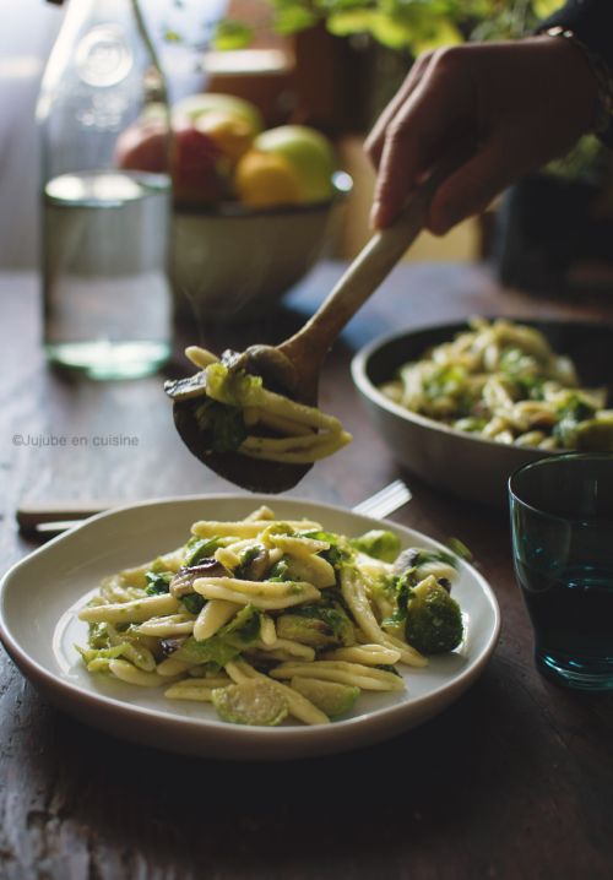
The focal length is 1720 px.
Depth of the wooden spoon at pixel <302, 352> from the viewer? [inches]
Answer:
around 39.2 in
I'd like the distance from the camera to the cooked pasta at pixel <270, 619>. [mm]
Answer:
around 901 mm
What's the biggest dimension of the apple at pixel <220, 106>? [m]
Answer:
around 0.077 m
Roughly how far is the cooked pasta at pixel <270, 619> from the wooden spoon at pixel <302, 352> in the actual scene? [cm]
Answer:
around 17.4 cm
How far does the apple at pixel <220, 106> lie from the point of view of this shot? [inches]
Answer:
around 60.0 in
